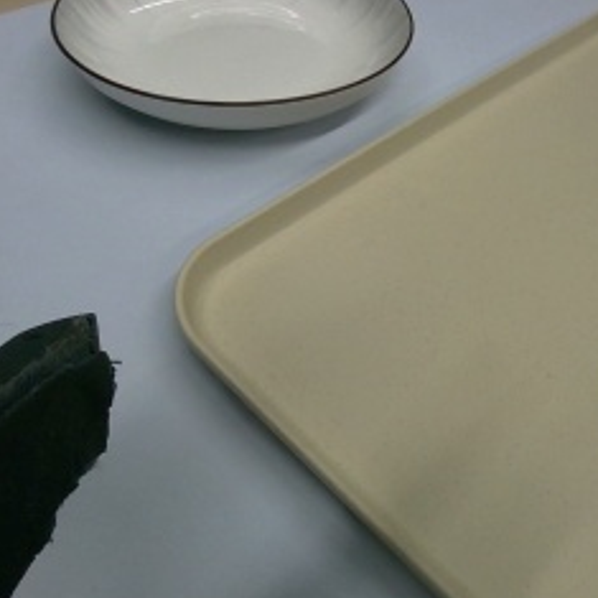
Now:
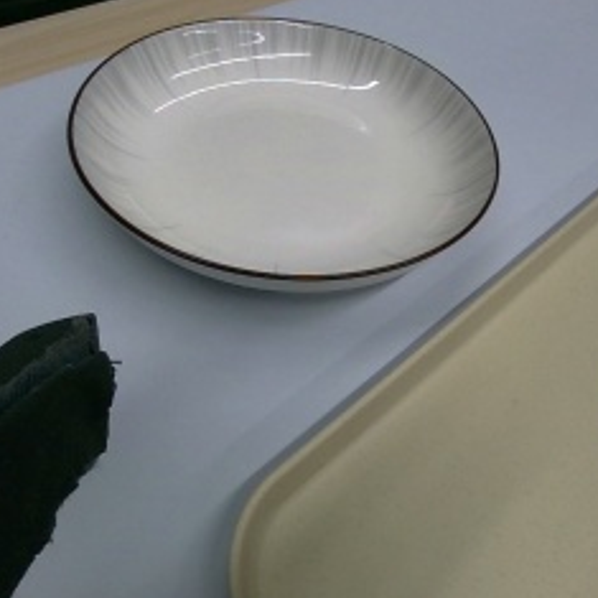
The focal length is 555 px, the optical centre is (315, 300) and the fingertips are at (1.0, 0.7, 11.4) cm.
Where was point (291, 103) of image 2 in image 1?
[245, 12]
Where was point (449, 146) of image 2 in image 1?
[379, 31]
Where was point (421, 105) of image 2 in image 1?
[357, 1]
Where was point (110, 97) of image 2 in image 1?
[85, 2]
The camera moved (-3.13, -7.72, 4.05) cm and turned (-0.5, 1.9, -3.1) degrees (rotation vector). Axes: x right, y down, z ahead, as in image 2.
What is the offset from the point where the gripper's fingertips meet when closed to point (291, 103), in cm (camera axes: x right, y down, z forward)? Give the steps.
Same point in image 1: (245, 12)
Lens distortion: small
Without the rotation = (245, 12) rotated by (0.5, -1.9, 3.1) degrees = (242, 1)
Shift in y = 1 - 103 = -102 px
Pixels from centre = 1 - 300 = -299 px
Depth = (focal length · move down - pixels from centre · move ahead) / shift = (555 · (-7.72) - (-299) · 4.05) / (-102) = (-4284.6 - (-1210.95)) / (-102) = -3073.65 / (-102) = 30.1 cm
Right of the camera = (x - centre x) · depth / focal length = (291 - 315) · 30.1 / 555 = -1.3 cm
Down from the camera = (y - centre y) · depth / focal length = (103 - 300) · 30.1 / 555 = -10.7 cm
Offset = (right, down, depth) - fingertips = (-1.3, -10.7, 30.1) - (1.0, 0.7, 11.4) = (-2.3, -11.4, 18.7) cm
Would the fingertips close on that exact spot? no
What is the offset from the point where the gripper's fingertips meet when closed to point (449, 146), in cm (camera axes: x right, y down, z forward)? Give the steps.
Same point in image 1: (379, 31)
Lens distortion: small
Without the rotation = (379, 31) rotated by (0.5, -1.9, 3.1) degrees = (375, 29)
Shift in y = 29 - 146 = -117 px
Pixels from centre = 29 - 300 = -271 px
Depth = (focal length · move down - pixels from centre · move ahead) / shift = (555 · (-7.72) - (-271) · 4.05) / (-117) = (-4284.6 - (-1097.55)) / (-117) = -3187.05 / (-117) = 27.2 cm
Right of the camera = (x - centre x) · depth / focal length = (449 - 315) · 27.2 / 555 = 6.6 cm
Down from the camera = (y - centre y) · depth / focal length = (146 - 300) · 27.2 / 555 = -7.5 cm
Offset = (right, down, depth) - fingertips = (6.6, -7.5, 27.2) - (1.0, 0.7, 11.4) = (5.6, -8.2, 15.8) cm
Would the fingertips close on that exact spot? no
